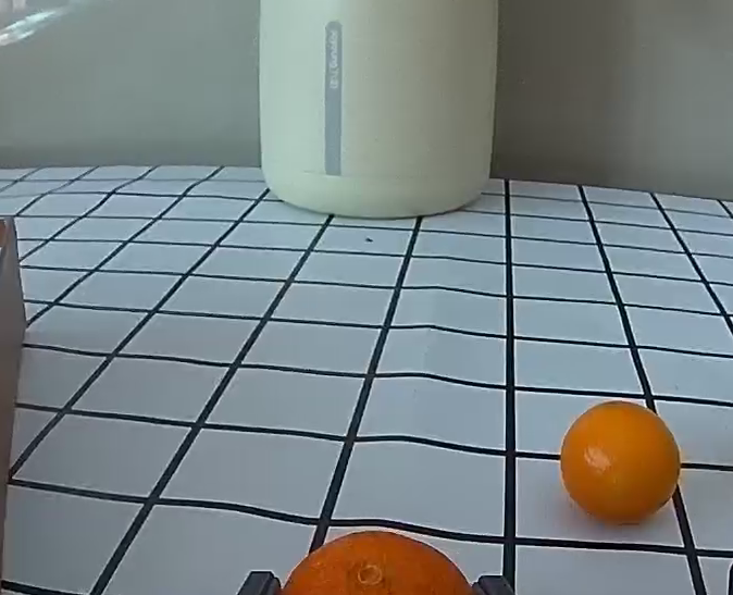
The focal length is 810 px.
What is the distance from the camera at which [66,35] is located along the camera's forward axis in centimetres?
56.5

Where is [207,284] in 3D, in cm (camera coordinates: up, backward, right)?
(0.6, -34.9, -6.9)

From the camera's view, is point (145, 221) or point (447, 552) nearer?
point (447, 552)

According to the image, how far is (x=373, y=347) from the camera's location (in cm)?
29.3

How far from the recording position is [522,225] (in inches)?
17.01

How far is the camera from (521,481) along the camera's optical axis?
0.219 metres

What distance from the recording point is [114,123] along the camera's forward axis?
58.2cm

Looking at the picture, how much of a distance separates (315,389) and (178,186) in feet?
0.903

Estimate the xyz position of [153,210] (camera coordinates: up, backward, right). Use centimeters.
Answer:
(5.1, -44.9, -12.0)

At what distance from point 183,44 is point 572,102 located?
273mm

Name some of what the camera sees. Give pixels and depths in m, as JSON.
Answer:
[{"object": "cream thermos jug", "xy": [379, 9], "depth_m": 0.393}]

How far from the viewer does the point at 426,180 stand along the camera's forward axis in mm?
429

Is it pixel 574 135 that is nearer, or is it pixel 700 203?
pixel 700 203

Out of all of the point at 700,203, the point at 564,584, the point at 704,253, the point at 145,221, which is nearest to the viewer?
the point at 564,584

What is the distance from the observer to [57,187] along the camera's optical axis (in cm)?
50.8

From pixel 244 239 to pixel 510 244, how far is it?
0.132m

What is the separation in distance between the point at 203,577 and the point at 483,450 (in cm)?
9.1

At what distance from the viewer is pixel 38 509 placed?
0.659 feet
